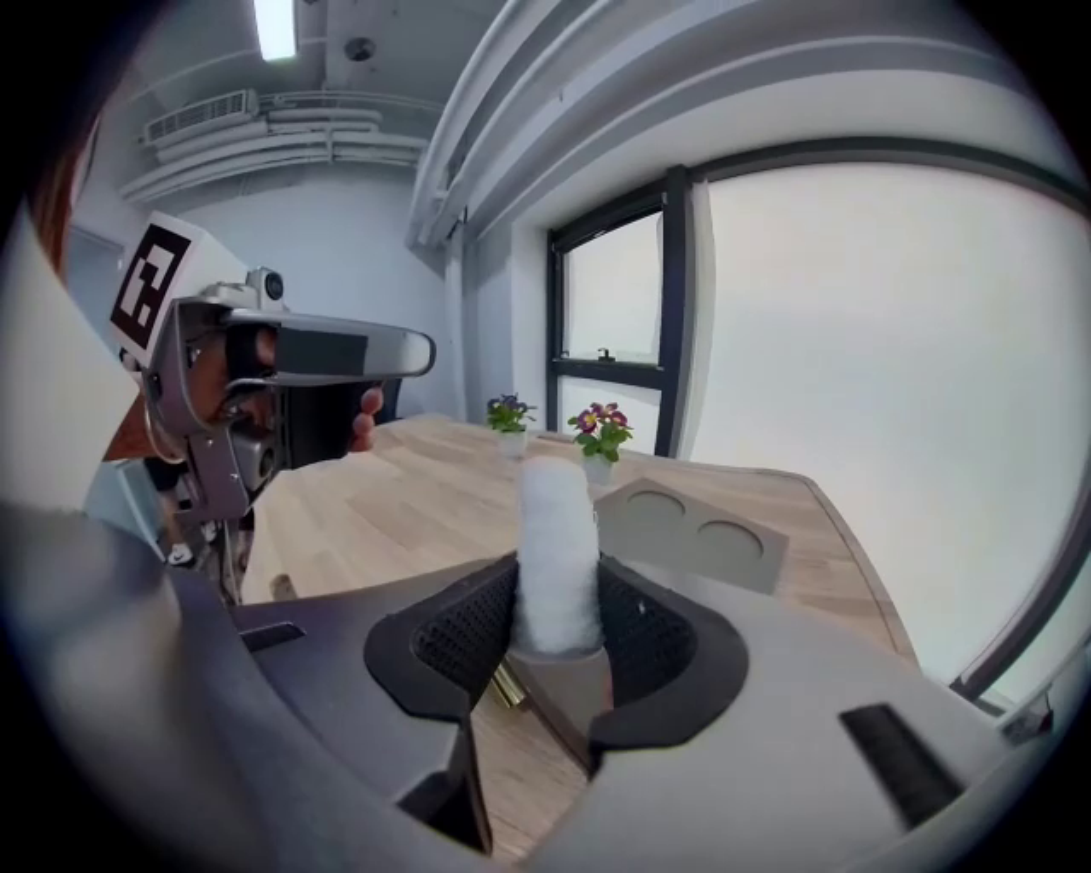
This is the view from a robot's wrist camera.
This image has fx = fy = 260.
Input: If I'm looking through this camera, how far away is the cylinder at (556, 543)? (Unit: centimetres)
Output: 10.2 centimetres.
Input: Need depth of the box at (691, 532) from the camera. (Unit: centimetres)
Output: 27.8 centimetres.
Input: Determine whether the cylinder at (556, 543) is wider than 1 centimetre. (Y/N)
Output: Y.
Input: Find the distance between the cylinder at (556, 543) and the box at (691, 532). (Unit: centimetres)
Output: 25.0 centimetres.
